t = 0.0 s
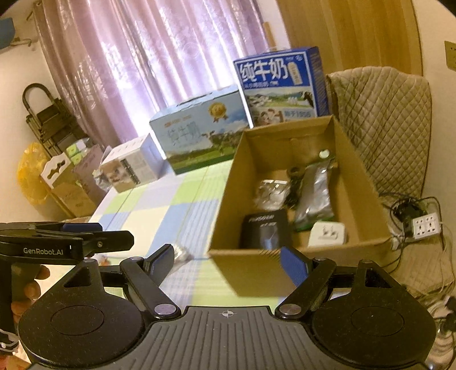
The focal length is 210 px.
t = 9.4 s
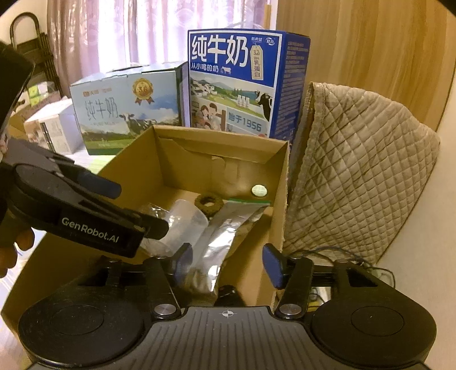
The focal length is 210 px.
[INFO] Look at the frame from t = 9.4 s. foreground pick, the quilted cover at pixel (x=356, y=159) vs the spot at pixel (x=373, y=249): quilted cover at pixel (x=356, y=159)
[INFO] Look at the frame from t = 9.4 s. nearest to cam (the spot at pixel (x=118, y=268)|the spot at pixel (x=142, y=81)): spot at pixel (x=118, y=268)
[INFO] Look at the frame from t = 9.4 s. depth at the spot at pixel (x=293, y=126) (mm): 387
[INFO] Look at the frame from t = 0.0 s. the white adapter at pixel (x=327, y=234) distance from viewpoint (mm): 319
